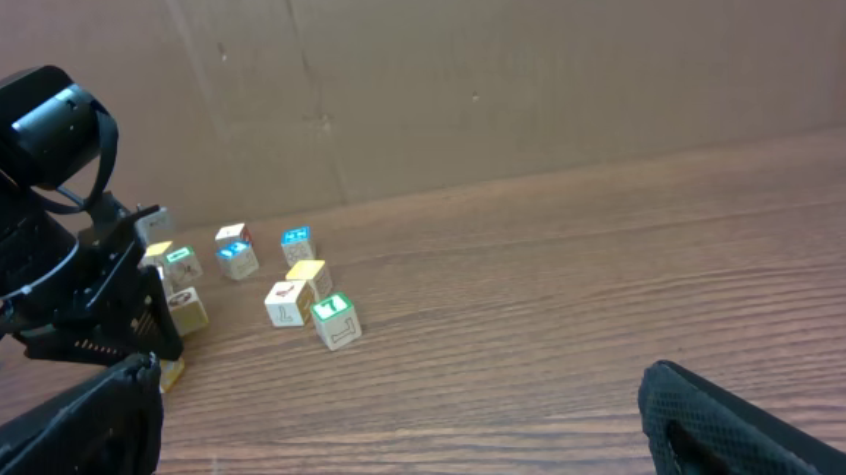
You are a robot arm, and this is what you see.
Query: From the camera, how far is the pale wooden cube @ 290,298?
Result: about 41.6 cm
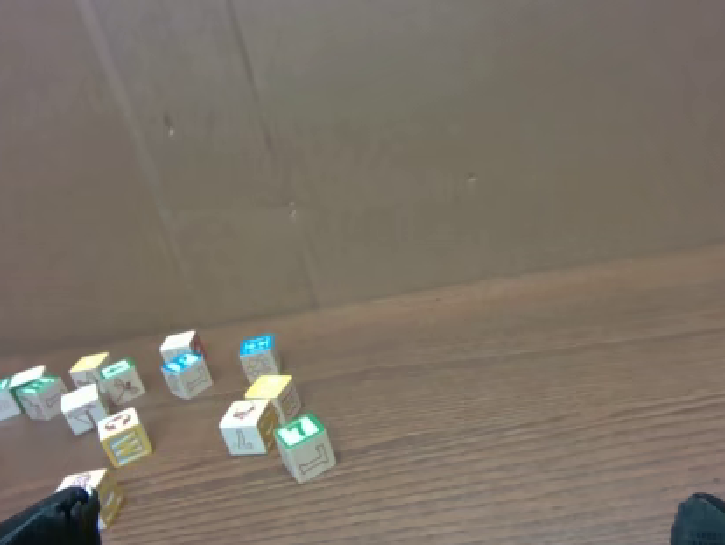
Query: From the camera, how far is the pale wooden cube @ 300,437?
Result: about 38.3 cm
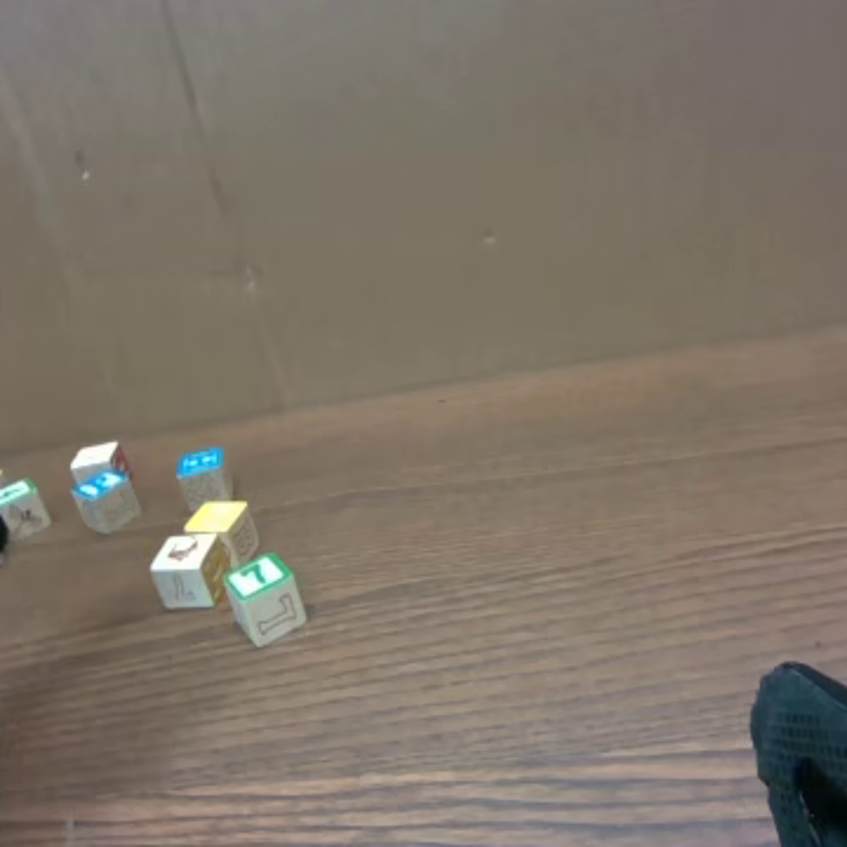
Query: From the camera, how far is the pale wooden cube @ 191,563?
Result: about 41.4 cm
